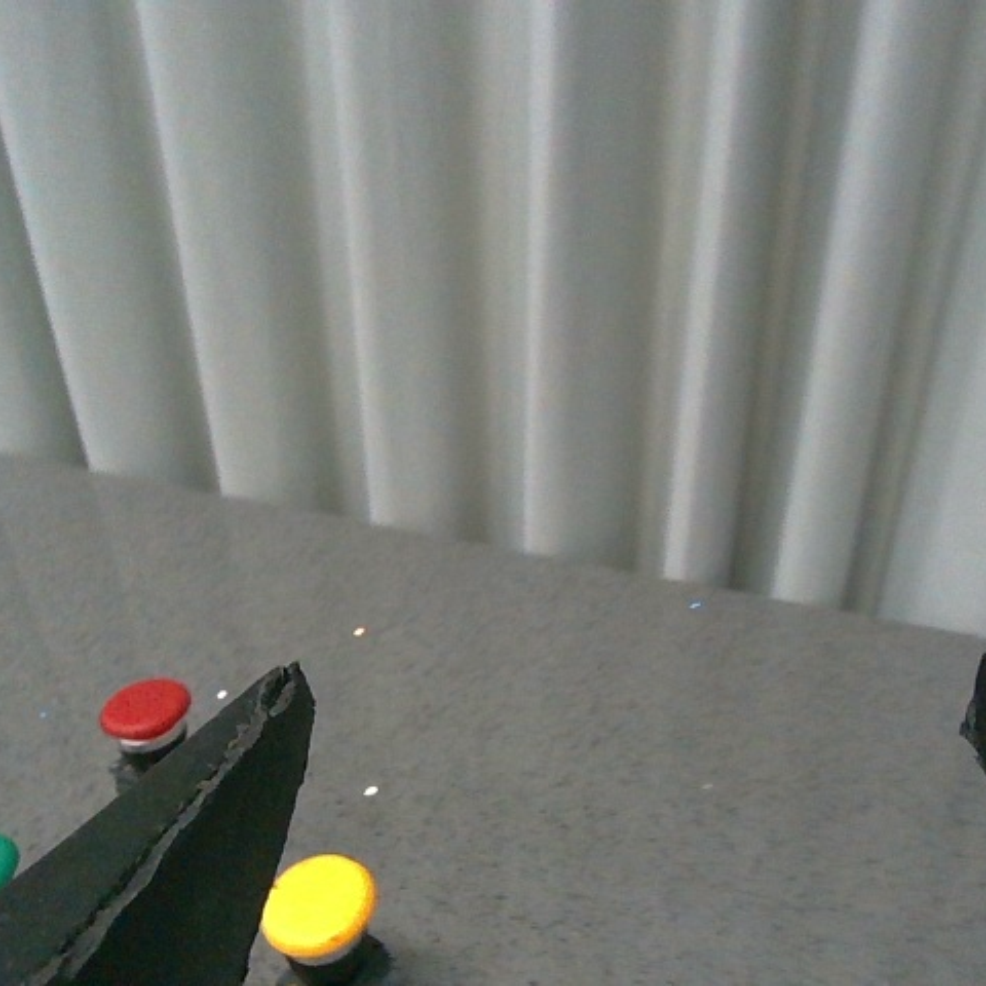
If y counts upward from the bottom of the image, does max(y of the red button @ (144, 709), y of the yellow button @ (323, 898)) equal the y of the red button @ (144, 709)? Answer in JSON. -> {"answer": "yes"}
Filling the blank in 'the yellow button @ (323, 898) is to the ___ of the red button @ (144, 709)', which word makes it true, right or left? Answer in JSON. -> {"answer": "right"}
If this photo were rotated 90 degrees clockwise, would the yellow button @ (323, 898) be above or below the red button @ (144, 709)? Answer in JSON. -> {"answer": "below"}
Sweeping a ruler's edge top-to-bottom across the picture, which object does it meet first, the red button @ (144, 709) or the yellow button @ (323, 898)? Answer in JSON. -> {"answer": "the red button"}
